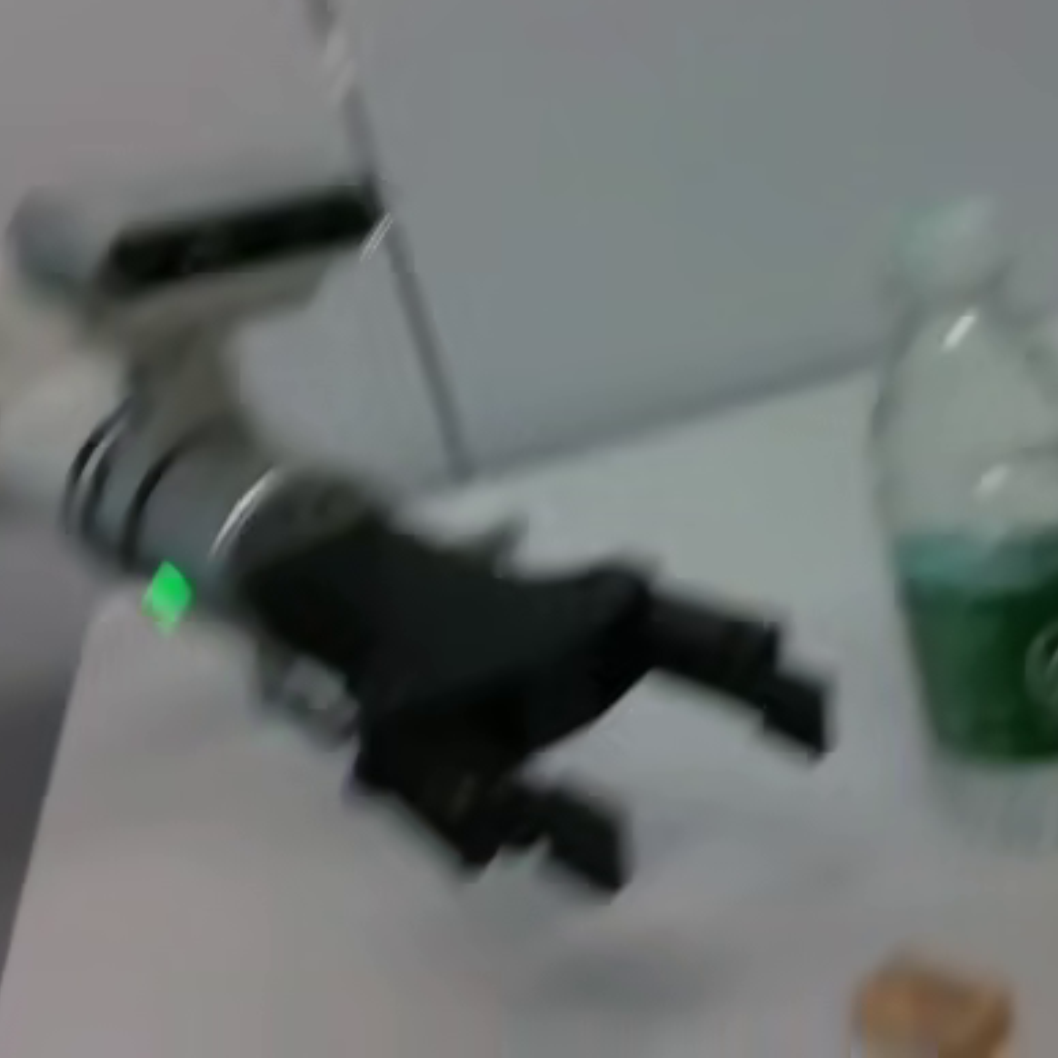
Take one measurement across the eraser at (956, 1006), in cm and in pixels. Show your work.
Physical span ≈ 3.7 cm
Edges: (852, 1006), (1013, 1006)
Span in the image = 1013 - 852 = 161 px
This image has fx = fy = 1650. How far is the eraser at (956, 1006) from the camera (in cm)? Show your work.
Distance from the camera = focal length × physical span / span in the image = 1650 × 3.7 / 161 = 37.9 cm
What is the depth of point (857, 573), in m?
0.647
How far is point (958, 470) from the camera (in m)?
0.419
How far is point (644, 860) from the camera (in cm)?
48.7
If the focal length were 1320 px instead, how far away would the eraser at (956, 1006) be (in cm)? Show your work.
Distance from the camera = focal length × physical span / span in the image = 1320 × 3.7 / 161 = 30.3 cm
